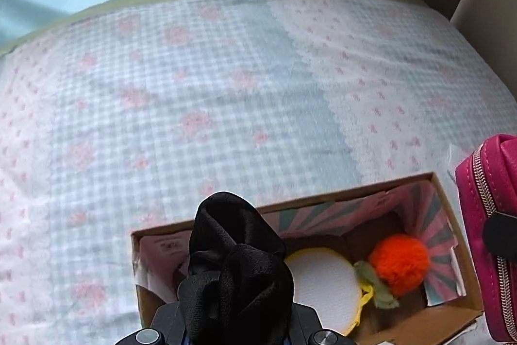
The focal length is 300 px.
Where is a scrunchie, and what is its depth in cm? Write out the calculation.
Location: (237, 297)
Endpoints: (179, 307), (292, 310)
Apparent span = √((292 − 179)² + (310 − 307)²) = 113 px
Physical span ≈ 3.4 cm
Distance from the camera = focal length × physical span ÷ apparent span = 300 × 3.4 ÷ 113 = 9.0 cm
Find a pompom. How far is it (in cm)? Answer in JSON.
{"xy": [400, 263], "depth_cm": 28.1}
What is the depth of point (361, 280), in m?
0.302
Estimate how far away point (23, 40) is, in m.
0.484
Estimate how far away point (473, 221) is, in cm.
10.7
